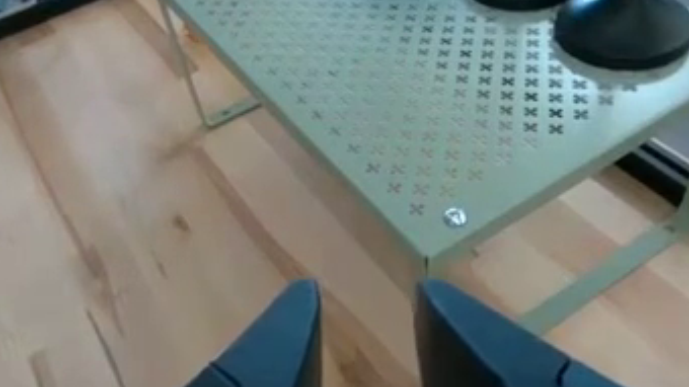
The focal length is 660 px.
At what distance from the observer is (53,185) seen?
51.5cm

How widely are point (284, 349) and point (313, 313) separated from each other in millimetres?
13

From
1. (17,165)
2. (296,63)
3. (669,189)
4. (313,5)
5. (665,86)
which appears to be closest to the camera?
(665,86)

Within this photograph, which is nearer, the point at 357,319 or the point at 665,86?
the point at 665,86

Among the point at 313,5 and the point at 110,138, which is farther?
the point at 110,138

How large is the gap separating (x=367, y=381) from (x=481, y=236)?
143mm

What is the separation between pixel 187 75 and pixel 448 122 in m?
0.29

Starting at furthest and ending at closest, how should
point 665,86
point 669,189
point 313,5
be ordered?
point 669,189, point 313,5, point 665,86

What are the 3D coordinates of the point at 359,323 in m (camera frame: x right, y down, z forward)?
(0.009, 0.080, 0.404)

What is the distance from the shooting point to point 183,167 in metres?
0.52

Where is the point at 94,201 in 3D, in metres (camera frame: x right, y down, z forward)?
(-0.193, 0.006, 0.500)

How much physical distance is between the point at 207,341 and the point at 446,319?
338 millimetres

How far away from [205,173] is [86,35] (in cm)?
27.1

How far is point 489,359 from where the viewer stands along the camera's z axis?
7.7 centimetres

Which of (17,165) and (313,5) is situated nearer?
(313,5)

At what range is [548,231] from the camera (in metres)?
0.44

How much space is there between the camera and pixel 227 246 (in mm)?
457

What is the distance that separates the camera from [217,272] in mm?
440

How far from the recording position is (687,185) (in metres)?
0.43

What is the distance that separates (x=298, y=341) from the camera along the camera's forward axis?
81 millimetres

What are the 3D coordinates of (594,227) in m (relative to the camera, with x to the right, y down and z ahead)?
(0.162, 0.023, 0.436)

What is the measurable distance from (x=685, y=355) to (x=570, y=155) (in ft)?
0.52

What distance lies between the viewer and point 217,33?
39.2 cm
